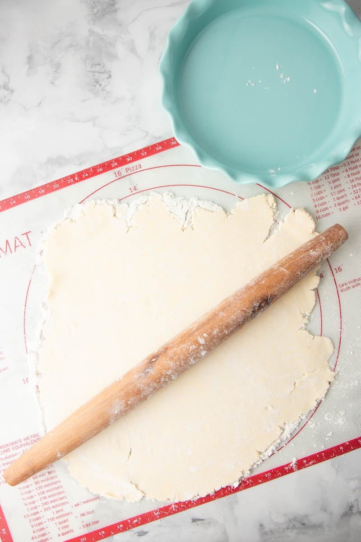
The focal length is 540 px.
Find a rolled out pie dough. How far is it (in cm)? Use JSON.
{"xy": [150, 307], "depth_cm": 69.3}
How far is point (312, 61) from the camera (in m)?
0.68
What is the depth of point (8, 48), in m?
0.73
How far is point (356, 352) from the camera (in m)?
0.71
